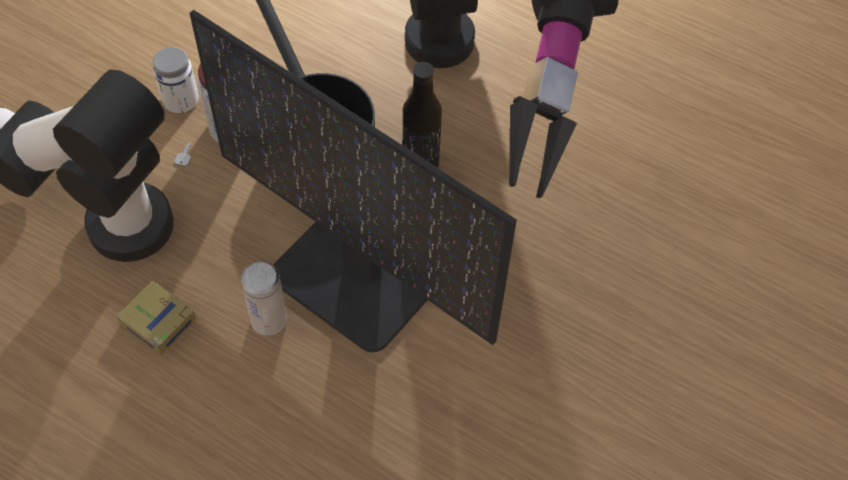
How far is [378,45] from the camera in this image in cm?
195.6

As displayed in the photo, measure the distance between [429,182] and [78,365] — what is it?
0.635 m

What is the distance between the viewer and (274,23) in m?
1.826

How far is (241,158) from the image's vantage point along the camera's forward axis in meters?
1.660

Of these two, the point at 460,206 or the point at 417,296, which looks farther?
the point at 417,296

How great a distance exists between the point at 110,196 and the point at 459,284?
1.650 feet

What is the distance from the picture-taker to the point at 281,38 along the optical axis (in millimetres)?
1818

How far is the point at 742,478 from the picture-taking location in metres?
1.561

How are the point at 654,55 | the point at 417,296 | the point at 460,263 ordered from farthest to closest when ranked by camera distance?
the point at 654,55, the point at 417,296, the point at 460,263

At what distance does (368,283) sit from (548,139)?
0.383 m

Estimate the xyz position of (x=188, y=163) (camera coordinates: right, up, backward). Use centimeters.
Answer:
(-37.9, 12.3, -181.7)

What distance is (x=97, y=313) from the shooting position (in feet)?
5.494

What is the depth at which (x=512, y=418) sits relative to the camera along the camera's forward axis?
5.252 feet

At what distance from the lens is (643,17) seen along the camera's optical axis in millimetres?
2002

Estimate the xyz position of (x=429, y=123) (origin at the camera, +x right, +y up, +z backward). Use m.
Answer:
(0.008, 0.175, -1.696)

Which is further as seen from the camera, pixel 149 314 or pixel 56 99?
pixel 56 99

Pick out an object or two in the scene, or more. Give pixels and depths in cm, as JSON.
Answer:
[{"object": "monitor", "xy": [355, 203], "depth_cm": 151.3}, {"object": "box", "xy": [156, 317], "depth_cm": 164.1}]

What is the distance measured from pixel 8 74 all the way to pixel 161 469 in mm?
773
